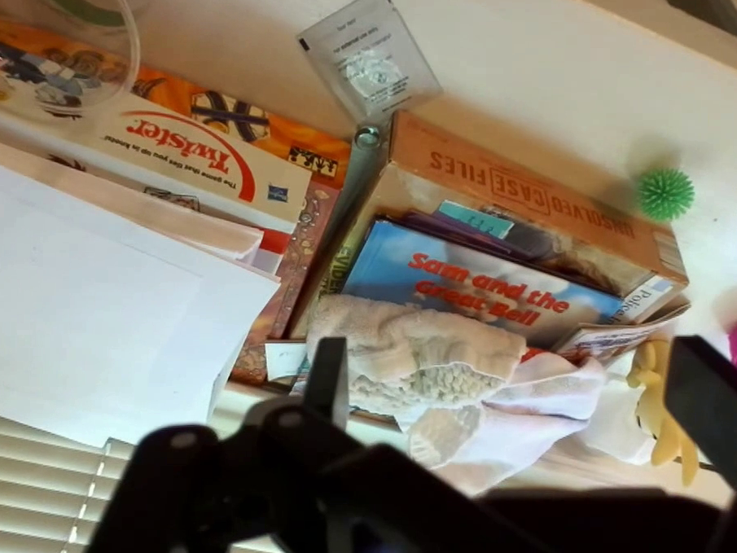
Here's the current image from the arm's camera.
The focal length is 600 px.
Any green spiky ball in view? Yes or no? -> Yes
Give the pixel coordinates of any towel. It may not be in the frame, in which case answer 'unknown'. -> (412, 342)
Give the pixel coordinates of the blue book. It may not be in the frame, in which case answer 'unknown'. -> (476, 280)
